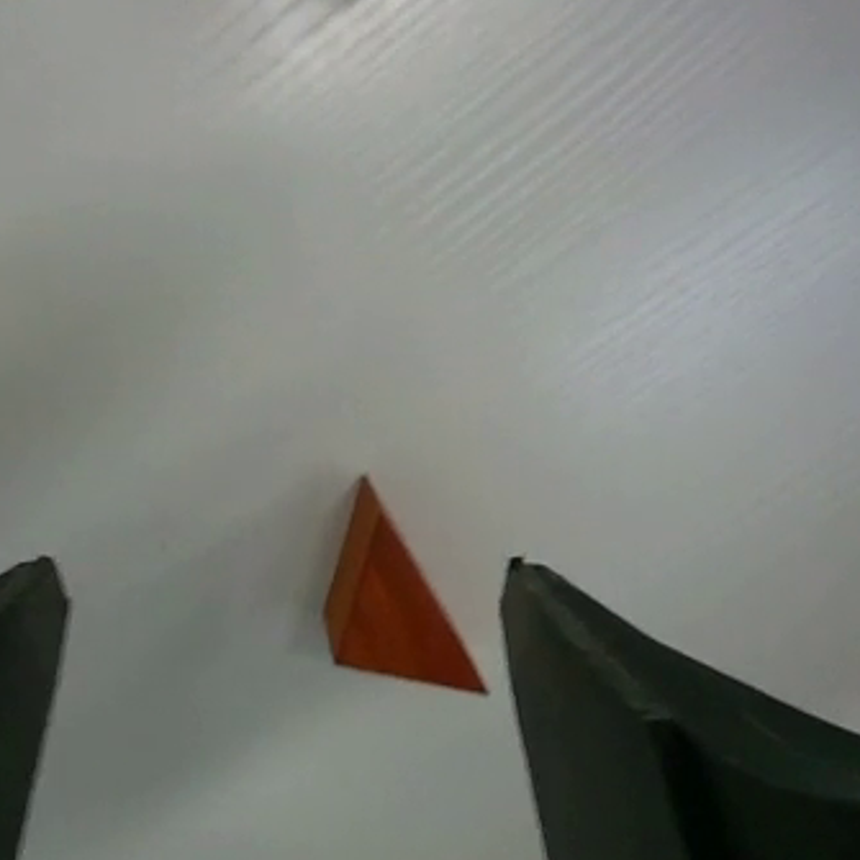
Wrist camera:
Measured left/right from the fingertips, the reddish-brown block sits 0.9 inches right.
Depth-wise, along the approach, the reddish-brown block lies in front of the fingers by 1.8 inches.
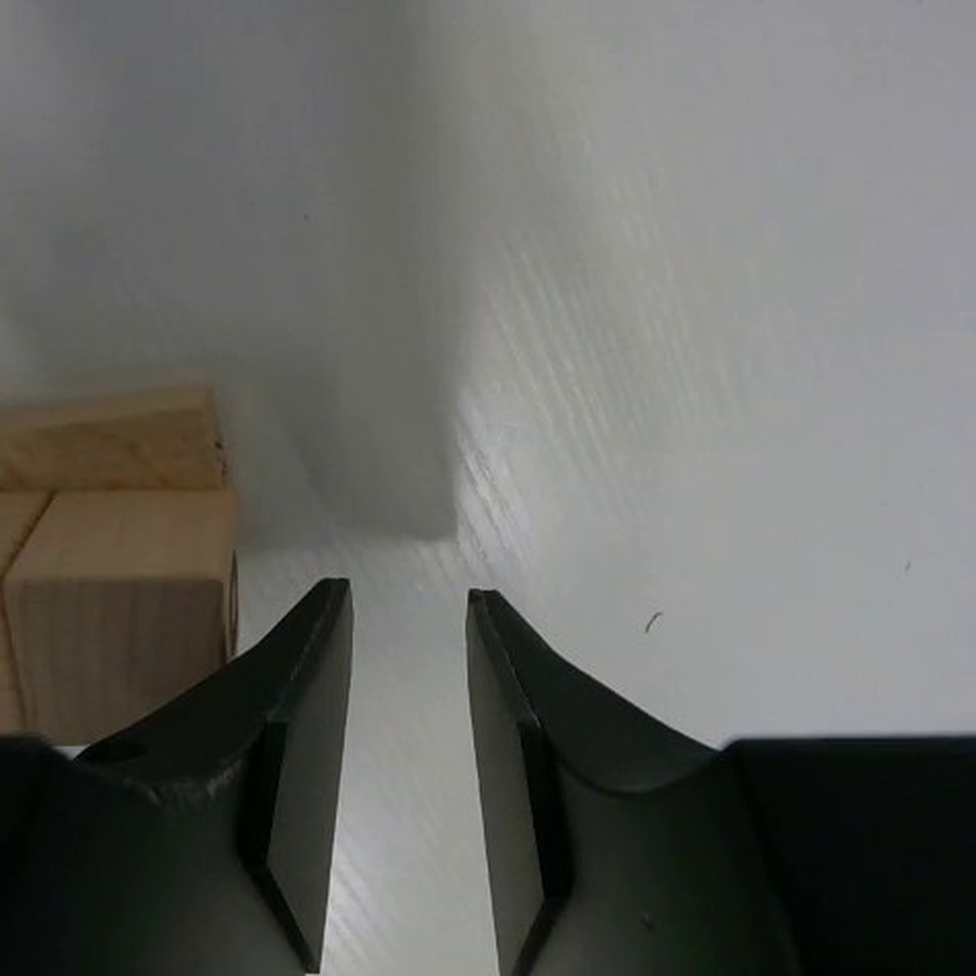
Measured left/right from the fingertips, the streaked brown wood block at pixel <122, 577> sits 1.5 inches left.
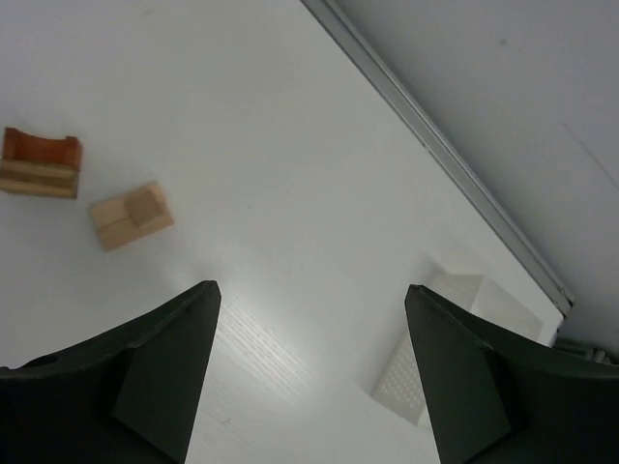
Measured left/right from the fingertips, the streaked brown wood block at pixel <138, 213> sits 7.0 inches left.
